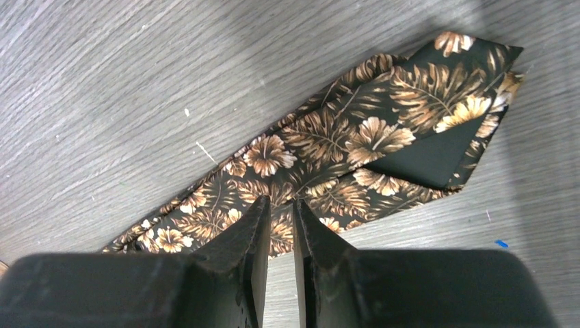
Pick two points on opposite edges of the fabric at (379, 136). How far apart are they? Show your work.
Real size ~ 22.6 cm
Endpoints: (138, 221), (517, 88)
Size in the image = sqrt((517 - 138)**2 + (221 - 88)**2) = 402 px
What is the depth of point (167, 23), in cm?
12.4
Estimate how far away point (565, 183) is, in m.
0.130
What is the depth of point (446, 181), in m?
0.137
